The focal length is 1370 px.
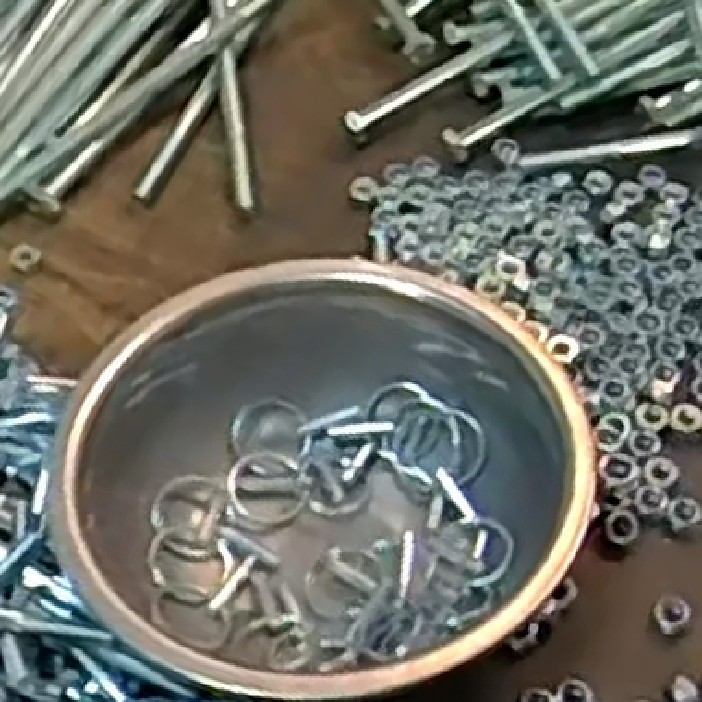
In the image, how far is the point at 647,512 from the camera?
0.52 meters

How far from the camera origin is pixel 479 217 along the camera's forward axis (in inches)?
24.52

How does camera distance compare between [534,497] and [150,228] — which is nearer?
[534,497]

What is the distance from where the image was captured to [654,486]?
0.52m

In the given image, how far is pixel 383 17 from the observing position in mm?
705

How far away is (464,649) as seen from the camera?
410mm

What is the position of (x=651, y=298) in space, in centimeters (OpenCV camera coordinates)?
(12.8, -2.2, 57.9)

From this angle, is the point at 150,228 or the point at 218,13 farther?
the point at 218,13

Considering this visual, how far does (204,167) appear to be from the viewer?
0.66 metres

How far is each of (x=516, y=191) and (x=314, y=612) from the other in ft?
0.77

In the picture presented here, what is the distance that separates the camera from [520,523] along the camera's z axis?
496 mm

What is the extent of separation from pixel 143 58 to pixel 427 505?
315mm

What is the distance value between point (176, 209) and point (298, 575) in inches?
8.28

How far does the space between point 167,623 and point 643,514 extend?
0.590 feet

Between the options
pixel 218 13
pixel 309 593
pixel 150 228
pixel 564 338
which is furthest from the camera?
pixel 218 13

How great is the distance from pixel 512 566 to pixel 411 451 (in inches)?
2.62

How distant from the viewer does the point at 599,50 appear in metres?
0.67

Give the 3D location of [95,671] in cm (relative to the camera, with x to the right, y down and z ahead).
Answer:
(-8.6, 10.8, 47.1)

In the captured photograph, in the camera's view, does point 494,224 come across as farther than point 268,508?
Yes

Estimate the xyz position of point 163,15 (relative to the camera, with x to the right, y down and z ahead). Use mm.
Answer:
(-96, -173, 709)

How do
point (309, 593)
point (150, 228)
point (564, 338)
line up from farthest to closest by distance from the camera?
point (150, 228)
point (564, 338)
point (309, 593)

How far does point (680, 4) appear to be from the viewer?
0.67 m

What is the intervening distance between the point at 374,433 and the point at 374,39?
26.0cm
